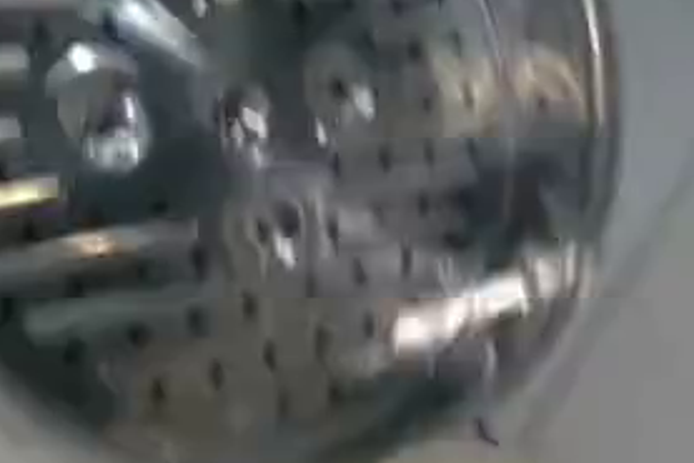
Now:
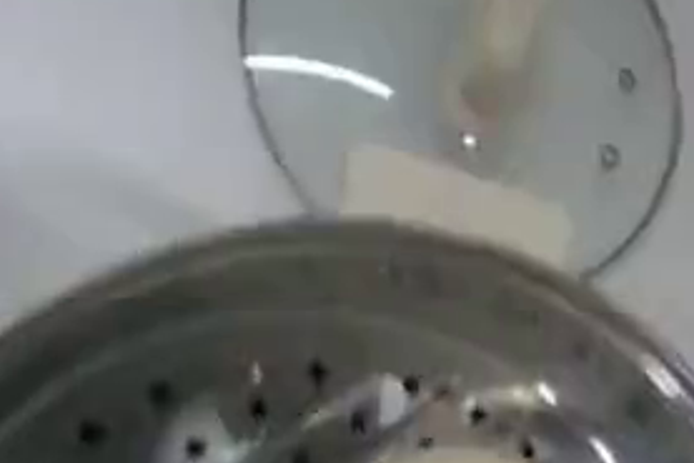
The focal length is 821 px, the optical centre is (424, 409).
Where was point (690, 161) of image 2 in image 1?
out of view
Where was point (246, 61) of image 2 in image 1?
out of view
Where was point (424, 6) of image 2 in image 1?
out of view
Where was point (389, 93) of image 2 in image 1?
out of view
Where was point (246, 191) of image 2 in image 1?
out of view
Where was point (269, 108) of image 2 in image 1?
out of view
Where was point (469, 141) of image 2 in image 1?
out of view
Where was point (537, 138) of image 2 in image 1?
out of view
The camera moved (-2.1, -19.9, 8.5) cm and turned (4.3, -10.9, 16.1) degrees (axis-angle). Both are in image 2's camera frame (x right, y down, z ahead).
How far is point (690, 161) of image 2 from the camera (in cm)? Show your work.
In image 1: out of view, so can't triangulate
Estimated depth ≈ 54.3 cm
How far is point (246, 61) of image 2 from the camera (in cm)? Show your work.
In image 1: out of view, so can't triangulate
Estimated depth ≈ 46.0 cm
